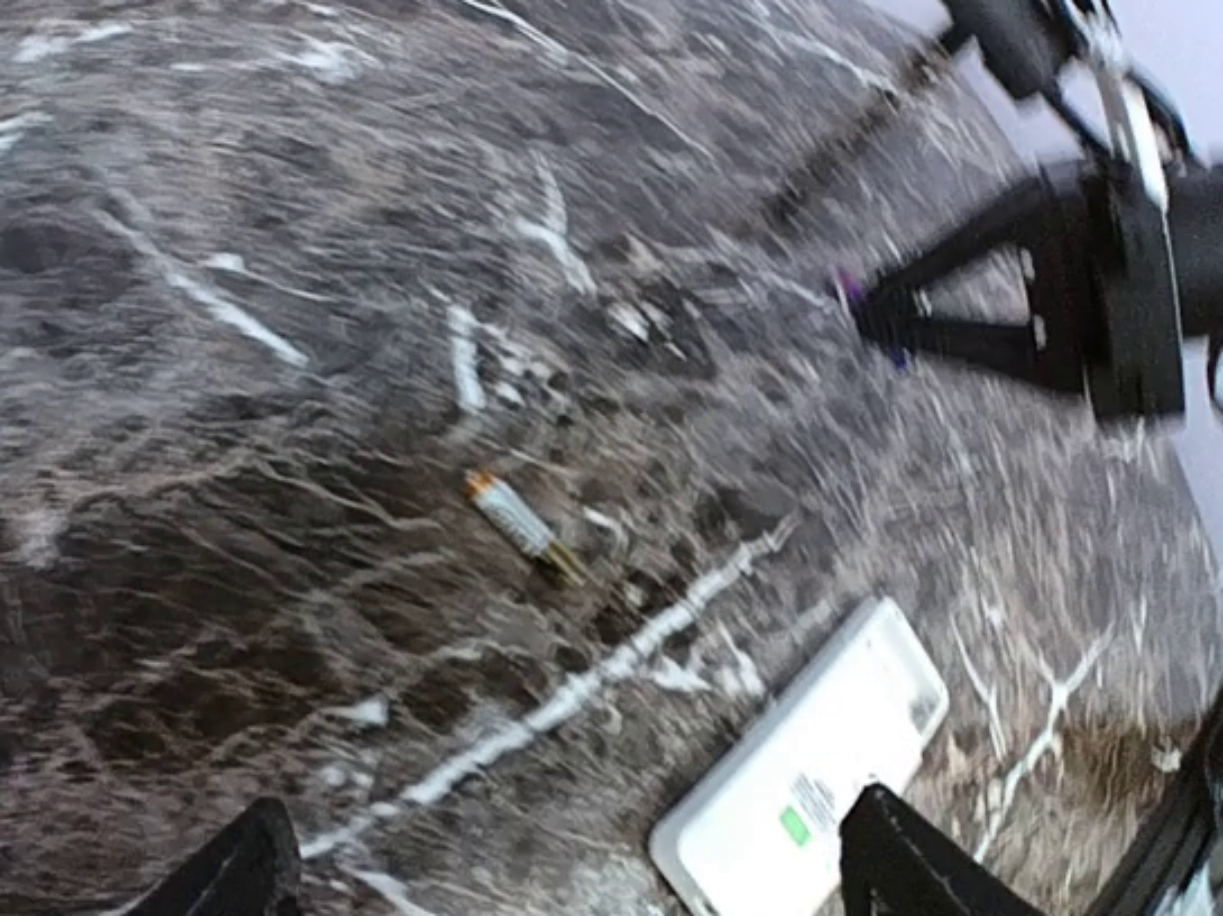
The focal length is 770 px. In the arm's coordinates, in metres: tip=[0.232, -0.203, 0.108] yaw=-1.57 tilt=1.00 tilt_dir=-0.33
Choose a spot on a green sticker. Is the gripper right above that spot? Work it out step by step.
Green sticker: at (791, 820)
Going straight down, the gripper lands at: (390, 825)
Error right in the image ≈ 0.116 m
Error up in the image ≈ -0.002 m
Image right, in the arm's axes = (cos(yaw), sin(yaw)) = (cos(-1.57), sin(-1.57)) = (0.001, -1.000)
Image up, in the arm's axes = (-sin(yaw), cos(yaw)) = (1.000, 0.001)
Move = error right · image right + error up · image up = 0.116 · (0.001, -1.000) + (-0.002) · (1.000, 0.001) = (-0.002, -0.116) m
Goal = tip + move = (0.232, -0.203) + (-0.002, -0.116) = (0.230, -0.319) m
Distance to move = √((-0.002)² + (-0.116)²) = 0.116 m
Lined up (within 0.02 m)? 0.116 ≥ 0.02, so no
